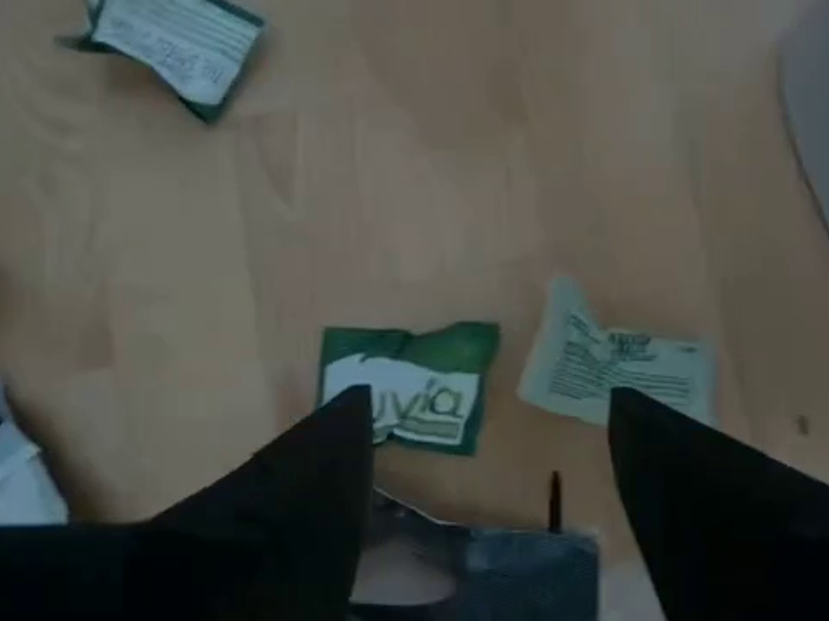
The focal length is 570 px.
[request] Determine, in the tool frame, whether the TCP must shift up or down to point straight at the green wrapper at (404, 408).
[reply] Down.
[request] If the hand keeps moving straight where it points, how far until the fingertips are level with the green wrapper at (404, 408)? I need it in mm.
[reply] 44 mm.
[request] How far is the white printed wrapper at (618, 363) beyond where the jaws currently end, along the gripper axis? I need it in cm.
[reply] 4.9 cm.
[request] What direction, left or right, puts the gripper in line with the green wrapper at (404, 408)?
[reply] Left.
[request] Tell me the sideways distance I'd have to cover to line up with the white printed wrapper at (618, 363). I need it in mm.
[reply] 42 mm right.
